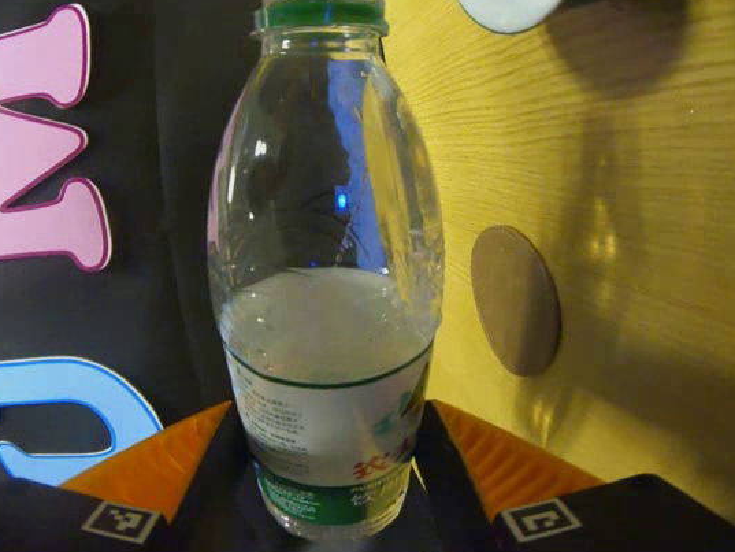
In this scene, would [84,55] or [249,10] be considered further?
[249,10]

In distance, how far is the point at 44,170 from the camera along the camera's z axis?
0.383 metres

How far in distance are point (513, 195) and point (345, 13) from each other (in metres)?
0.152

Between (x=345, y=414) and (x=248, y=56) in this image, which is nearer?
(x=345, y=414)

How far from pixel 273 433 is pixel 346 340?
4.1 cm

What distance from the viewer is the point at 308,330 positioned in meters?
0.093

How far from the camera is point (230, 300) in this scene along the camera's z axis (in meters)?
0.097

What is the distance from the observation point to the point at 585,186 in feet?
0.494

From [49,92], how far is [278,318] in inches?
19.67

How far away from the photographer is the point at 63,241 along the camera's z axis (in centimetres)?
40.7

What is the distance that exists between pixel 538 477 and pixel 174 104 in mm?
514

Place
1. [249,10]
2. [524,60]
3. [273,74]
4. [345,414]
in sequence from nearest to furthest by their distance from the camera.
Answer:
[273,74] → [345,414] → [524,60] → [249,10]

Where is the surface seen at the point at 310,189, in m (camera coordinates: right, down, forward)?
(-0.011, -0.019, 0.084)

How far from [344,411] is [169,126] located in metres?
0.462

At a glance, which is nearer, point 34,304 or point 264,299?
point 264,299

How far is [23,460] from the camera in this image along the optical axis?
0.430m

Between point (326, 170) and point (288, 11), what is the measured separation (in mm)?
41

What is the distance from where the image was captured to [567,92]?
5.58 inches

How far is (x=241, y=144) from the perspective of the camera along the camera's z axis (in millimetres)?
86

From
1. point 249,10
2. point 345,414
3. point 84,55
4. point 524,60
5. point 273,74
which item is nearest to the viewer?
point 273,74

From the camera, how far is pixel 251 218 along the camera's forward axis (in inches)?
3.46

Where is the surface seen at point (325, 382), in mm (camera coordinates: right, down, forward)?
(-9, 28, 97)

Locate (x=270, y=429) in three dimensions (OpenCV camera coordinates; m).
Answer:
(-0.025, 0.047, 0.109)
